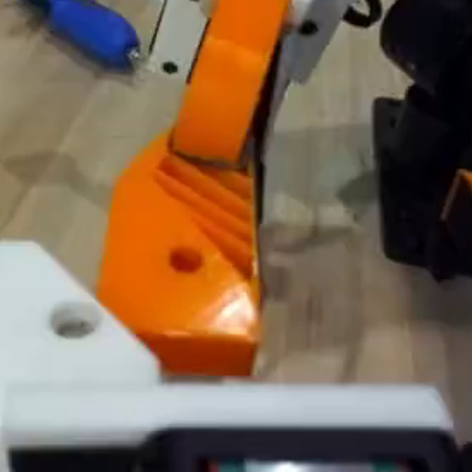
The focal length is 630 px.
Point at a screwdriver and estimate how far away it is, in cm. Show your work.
Location: (81, 21)
Endpoints: (65, 38), (93, 1)
Span in pixels = √((93 - 65)² + (38 - 1)²) = 46 px
True span ≈ 4.4 cm
Distance from the camera = focal length × true span / span in pixels = 630 × 4.4 / 46 = 60.3 cm
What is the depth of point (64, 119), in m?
0.516
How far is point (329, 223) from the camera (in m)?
0.434
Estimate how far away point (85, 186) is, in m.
0.449
